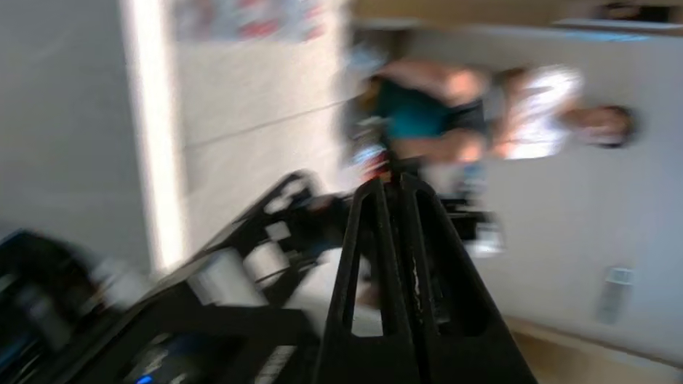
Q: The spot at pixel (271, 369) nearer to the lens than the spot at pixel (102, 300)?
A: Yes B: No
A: A
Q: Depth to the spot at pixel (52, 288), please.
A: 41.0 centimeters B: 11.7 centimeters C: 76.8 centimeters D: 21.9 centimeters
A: C
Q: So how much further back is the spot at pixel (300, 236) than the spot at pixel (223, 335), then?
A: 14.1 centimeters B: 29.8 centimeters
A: B
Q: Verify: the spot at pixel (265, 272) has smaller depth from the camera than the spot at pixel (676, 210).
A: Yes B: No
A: A
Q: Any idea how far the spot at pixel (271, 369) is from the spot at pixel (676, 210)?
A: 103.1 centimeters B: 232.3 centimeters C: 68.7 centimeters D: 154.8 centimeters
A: B
